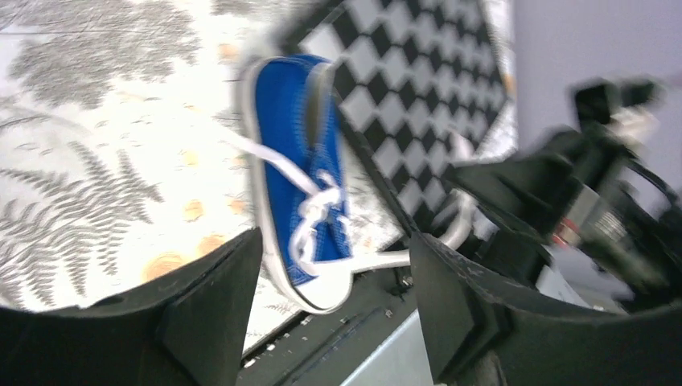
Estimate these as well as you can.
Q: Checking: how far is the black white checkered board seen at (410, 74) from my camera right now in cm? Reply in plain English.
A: Seen from the camera, the black white checkered board seen at (410, 74) lies at a depth of 41.1 cm.
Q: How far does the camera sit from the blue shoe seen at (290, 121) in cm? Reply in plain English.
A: The range from the camera to the blue shoe seen at (290, 121) is 28.0 cm.
